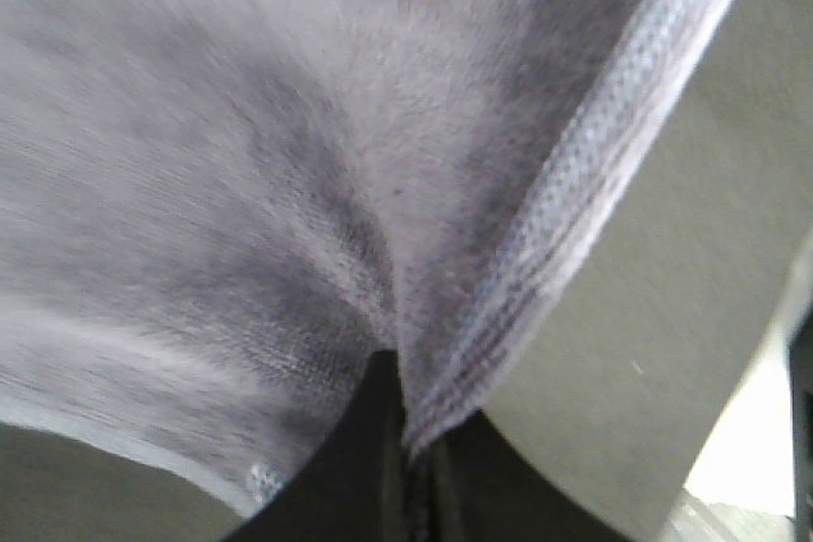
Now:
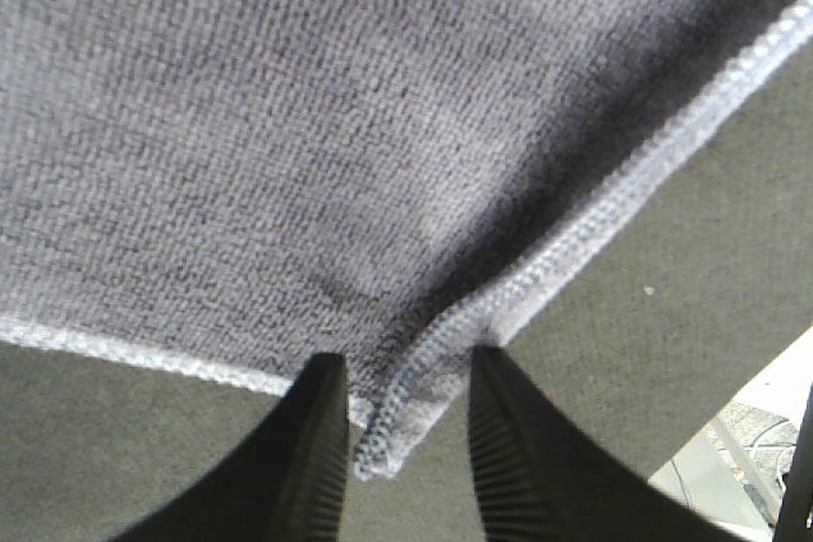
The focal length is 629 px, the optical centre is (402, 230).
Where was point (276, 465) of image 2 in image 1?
on the gripper
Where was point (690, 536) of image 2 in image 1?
on the gripper
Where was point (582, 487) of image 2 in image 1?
on the gripper
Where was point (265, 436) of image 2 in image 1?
on the gripper
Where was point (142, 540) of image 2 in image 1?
on the gripper
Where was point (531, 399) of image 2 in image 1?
on the gripper
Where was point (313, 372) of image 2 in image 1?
on the gripper
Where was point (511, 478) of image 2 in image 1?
on the gripper
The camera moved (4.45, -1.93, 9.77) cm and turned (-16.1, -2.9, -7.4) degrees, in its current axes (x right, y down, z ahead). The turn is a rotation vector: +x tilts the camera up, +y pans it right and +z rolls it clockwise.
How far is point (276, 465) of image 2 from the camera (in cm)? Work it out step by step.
Same point in image 1: it moves with the camera, so can't triangulate
Depth ≈ 7.9 cm
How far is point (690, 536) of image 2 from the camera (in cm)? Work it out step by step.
Same point in image 1: it moves with the camera, so can't triangulate
Depth ≈ 6.2 cm
